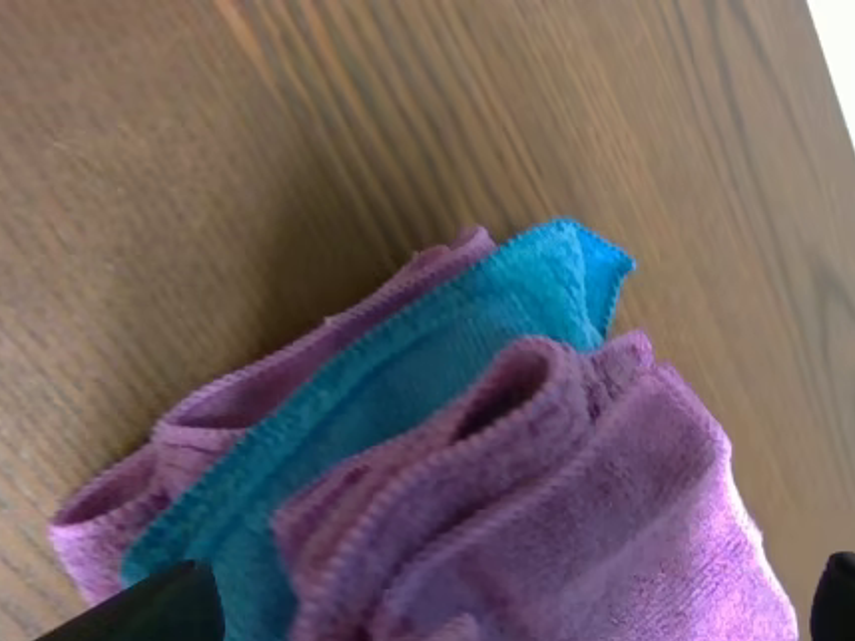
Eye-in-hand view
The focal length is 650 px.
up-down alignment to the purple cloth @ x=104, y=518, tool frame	down: 2.1 centimeters
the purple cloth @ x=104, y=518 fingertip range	9.7 centimeters
